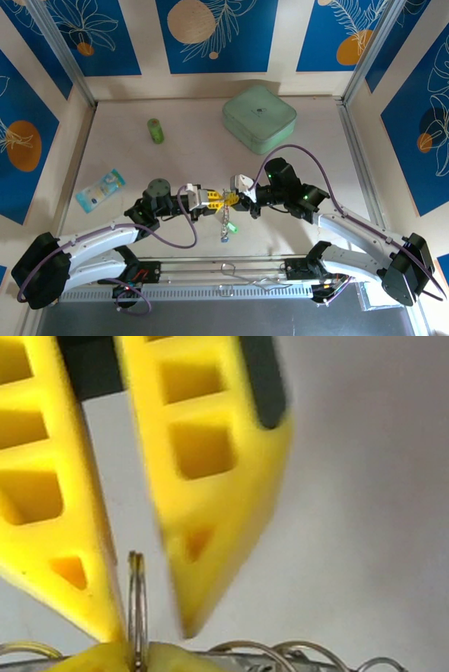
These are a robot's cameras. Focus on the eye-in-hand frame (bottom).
Q1. Which is nearer to the camera, would you say: the surface at [168, 431] or the surface at [310, 636]? Use a full sentence.
A1. Between the surface at [168, 431] and the surface at [310, 636], the lens is nearest to the surface at [168, 431].

Q2. Order the surface at [319, 610] and the surface at [168, 389] by distance to the camera: which is closest? Use a full sentence.
A2. Of the surface at [319, 610] and the surface at [168, 389], the shallower in depth is the surface at [168, 389].

Q3. The surface at [370, 508] vs the surface at [214, 351]: how much deeper into the scene is the first? Use a full sentence.
A3. With the surface at [214, 351] set to zero depth, the surface at [370, 508] sits at 27.0 cm.

Q4. So how far is the surface at [168, 431] from the surface at [152, 398]? Use a full sentence.
A4. A string stretched from the surface at [168, 431] to the surface at [152, 398] would measure 0.6 cm.

